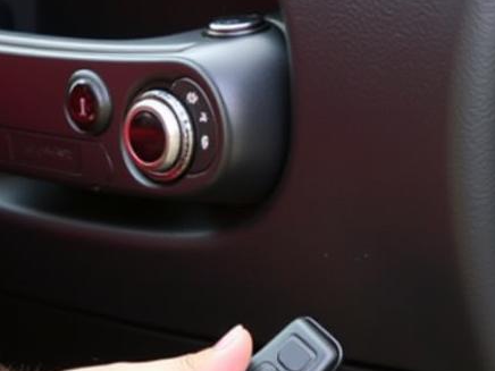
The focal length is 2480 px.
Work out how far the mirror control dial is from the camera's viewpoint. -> 91.6 centimeters.
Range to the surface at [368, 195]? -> 88.0 centimeters.
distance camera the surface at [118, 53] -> 93.7 centimeters.
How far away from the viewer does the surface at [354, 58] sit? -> 87.3 centimeters.
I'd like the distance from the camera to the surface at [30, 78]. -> 97.3 centimeters.
